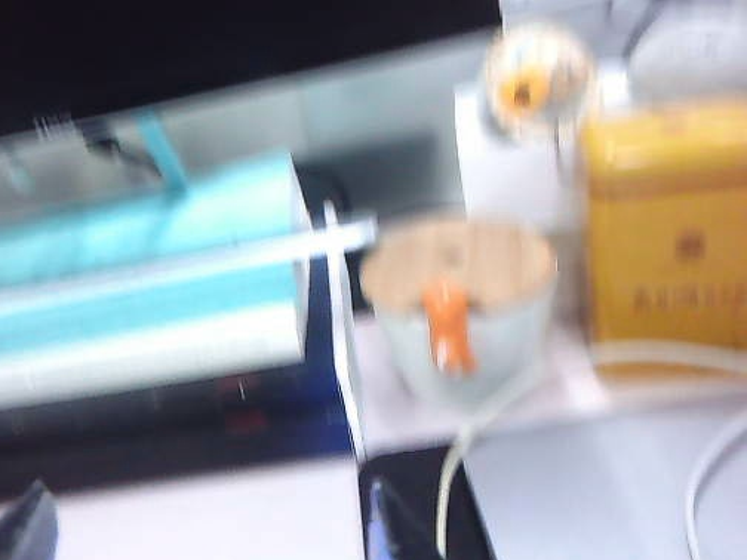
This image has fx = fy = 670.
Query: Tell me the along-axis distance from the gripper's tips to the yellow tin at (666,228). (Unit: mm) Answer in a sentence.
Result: Depth-wise, along the approach, the yellow tin at (666,228) lies in front of the fingers by 226 millimetres.
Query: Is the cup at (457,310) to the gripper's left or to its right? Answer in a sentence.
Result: To line up with the cup at (457,310), the gripper must shift right.
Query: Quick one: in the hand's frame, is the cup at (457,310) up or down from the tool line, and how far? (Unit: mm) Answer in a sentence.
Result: The gripper's vertical error to the cup at (457,310), expressed in its own frame, is 121 millimetres down.
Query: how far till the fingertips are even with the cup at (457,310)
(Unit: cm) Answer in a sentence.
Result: Along the tool axis, the cup at (457,310) sits beyond the tool tip by 20.0 centimetres.
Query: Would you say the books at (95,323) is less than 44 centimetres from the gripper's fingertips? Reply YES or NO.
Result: YES
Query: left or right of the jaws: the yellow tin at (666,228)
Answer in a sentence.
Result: Horizontally, the yellow tin at (666,228) is offset from the gripper to the right.
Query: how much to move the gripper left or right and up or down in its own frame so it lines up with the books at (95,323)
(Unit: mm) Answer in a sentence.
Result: The sideways and vertical offset from the gripper's axis to the books at (95,323) is 105 millimetres left and 169 millimetres down.
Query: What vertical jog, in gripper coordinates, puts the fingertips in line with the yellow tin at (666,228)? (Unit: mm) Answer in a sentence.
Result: The gripper's vertical error to the yellow tin at (666,228), expressed in its own frame, is 90 millimetres down.
